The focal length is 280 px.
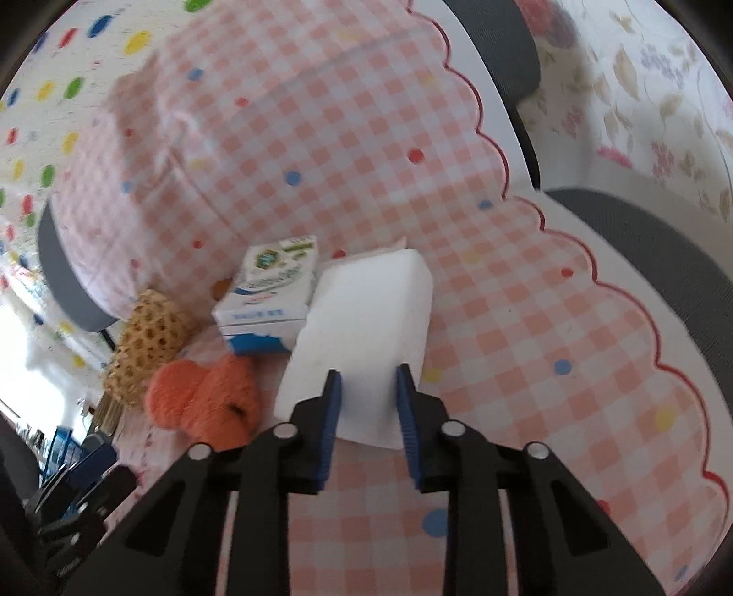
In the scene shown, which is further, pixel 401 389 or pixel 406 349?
pixel 406 349

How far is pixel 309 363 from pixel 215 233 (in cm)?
20.4

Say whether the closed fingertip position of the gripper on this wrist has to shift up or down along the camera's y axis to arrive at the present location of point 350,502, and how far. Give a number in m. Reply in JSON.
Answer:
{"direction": "down", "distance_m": 0.059}

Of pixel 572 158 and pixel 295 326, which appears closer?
pixel 295 326

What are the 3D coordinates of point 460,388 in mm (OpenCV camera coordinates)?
(50, 42, 140)

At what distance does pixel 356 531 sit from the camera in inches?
4.08

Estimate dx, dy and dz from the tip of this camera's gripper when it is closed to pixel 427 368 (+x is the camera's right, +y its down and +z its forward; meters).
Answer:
(0.035, -0.002, 0.028)

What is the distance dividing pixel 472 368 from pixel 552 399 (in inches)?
1.91

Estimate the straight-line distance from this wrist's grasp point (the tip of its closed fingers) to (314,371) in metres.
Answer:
0.03

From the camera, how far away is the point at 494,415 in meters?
0.12

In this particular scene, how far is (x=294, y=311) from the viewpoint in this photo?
0.17m

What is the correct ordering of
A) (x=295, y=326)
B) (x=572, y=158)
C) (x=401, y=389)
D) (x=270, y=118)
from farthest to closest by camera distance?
(x=572, y=158), (x=270, y=118), (x=295, y=326), (x=401, y=389)

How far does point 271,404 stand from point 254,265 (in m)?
0.11

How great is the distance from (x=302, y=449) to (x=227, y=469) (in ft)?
0.07

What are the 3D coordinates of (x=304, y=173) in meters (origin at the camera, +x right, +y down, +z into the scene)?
(-0.057, -0.126, 0.238)

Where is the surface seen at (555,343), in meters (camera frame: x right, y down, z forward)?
(0.106, 0.019, 0.130)

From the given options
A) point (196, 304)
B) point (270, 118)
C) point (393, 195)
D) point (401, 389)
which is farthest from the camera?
point (196, 304)

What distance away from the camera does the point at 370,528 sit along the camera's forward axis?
0.10 meters

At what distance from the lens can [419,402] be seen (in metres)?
0.09

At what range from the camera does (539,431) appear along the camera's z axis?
10.5 centimetres

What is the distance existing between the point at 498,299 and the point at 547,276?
0.04 m

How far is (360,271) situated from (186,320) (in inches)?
10.06

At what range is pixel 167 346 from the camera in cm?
27.0

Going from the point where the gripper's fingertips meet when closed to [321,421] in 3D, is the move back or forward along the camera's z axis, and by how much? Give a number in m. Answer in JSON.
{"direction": "back", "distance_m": 0.046}

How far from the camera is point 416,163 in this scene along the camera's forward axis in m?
0.24

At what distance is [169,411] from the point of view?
15.9 centimetres

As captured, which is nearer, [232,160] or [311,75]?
[311,75]
